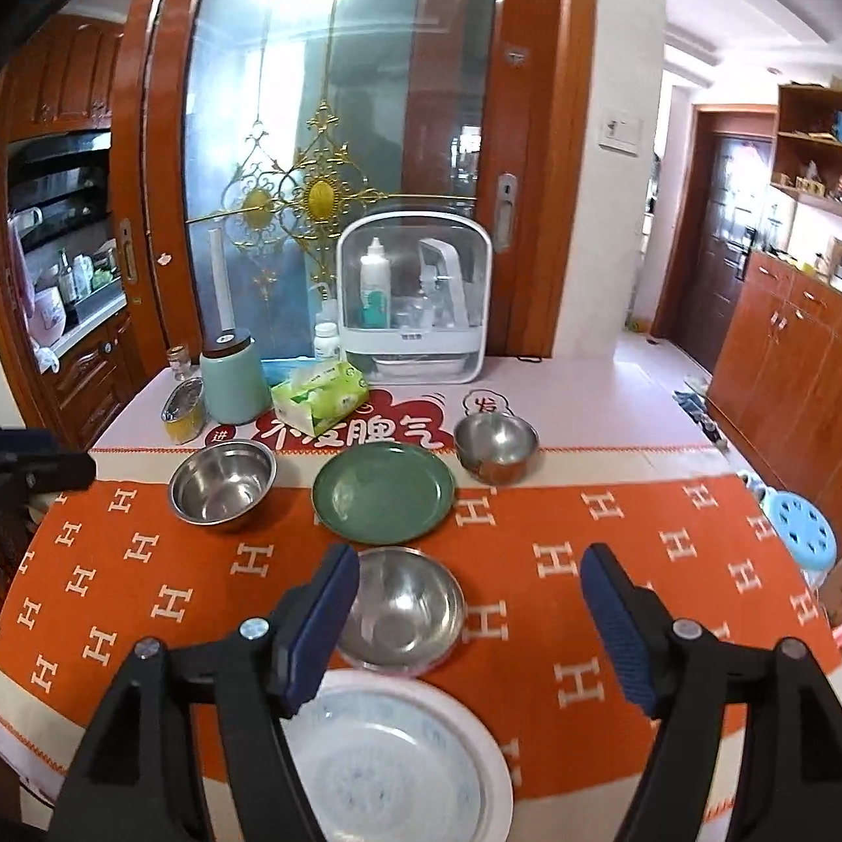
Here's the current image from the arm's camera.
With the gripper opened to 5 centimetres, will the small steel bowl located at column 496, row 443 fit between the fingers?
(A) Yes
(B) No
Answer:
B
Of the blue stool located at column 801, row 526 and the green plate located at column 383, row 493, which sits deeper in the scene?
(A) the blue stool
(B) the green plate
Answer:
A
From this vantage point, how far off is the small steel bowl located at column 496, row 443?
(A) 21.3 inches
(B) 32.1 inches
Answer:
A
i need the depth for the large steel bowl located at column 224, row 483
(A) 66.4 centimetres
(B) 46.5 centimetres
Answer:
B
